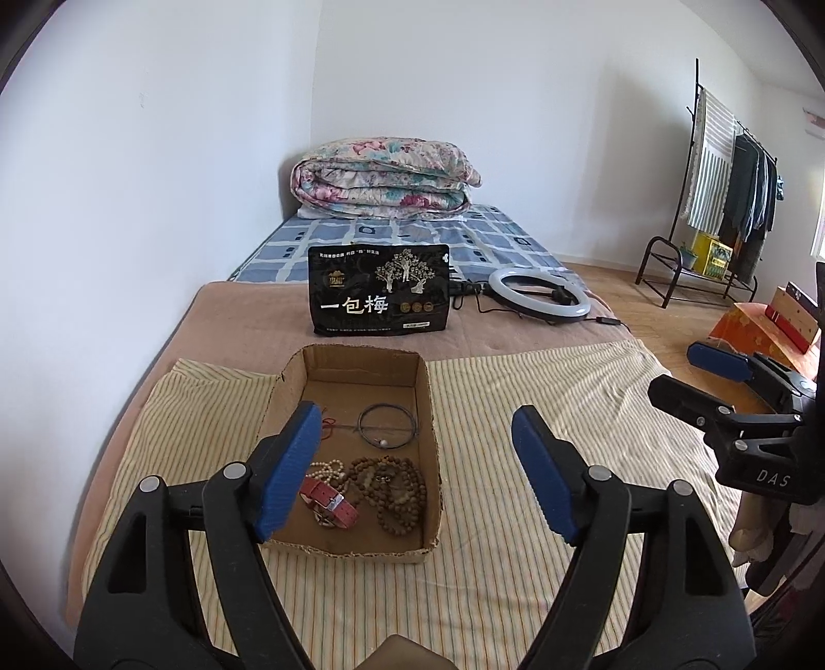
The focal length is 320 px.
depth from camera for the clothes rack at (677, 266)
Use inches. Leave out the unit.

56.0

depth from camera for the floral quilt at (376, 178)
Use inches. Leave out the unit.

44.3

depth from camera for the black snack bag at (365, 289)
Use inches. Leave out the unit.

20.4

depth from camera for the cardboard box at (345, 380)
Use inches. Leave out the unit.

16.9

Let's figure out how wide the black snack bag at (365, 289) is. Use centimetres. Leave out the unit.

15.0

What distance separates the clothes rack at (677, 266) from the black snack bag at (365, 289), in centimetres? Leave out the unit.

194.1

